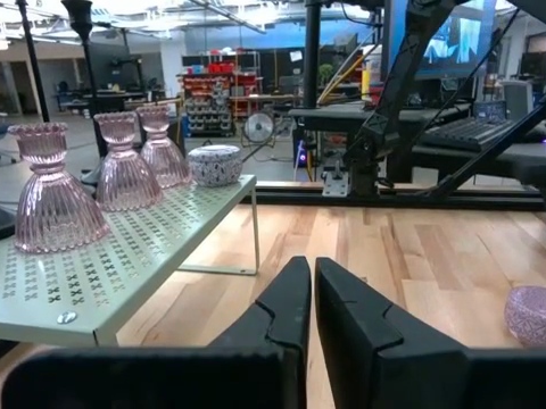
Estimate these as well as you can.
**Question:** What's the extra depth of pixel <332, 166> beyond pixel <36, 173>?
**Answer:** Roughly 55.1 cm.

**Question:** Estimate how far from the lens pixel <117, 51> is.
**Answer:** Roughly 363.6 cm.

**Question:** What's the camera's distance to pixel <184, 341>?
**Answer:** Roughly 39.8 cm.

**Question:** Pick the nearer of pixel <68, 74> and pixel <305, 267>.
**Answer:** Pixel <305, 267>.

